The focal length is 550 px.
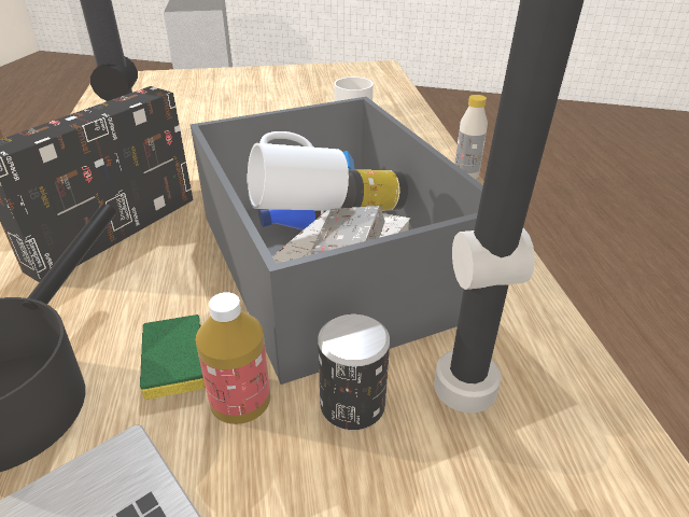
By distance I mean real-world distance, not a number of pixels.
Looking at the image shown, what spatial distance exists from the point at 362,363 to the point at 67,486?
31.0cm

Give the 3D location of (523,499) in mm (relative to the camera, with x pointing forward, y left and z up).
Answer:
(538, -175, -235)

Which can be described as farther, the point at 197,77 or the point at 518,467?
the point at 197,77

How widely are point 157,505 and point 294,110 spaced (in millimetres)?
609

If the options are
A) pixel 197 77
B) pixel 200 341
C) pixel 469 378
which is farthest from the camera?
pixel 197 77

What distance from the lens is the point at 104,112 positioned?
805mm

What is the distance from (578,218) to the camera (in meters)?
2.500

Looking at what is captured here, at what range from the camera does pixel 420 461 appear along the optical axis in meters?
0.570

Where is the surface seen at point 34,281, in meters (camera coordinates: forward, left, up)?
(0.804, 0.453, -0.034)

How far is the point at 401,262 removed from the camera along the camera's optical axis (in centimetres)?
62.0

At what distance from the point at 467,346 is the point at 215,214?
431mm

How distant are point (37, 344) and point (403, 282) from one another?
45.0 centimetres

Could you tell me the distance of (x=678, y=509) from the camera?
0.529 metres

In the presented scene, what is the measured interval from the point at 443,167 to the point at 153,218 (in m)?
0.493

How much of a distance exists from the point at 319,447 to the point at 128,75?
2.819 feet

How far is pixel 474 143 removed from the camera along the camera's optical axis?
101.1cm

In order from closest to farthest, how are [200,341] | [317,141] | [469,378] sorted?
1. [200,341]
2. [469,378]
3. [317,141]

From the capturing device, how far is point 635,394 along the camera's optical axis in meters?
0.641

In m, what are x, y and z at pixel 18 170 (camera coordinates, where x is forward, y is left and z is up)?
(0.711, 0.421, 0.113)

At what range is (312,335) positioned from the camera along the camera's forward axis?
62.7 centimetres

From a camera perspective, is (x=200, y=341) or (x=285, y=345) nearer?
(x=200, y=341)

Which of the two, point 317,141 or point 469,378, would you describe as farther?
point 317,141

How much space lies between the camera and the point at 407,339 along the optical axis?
2.308 ft
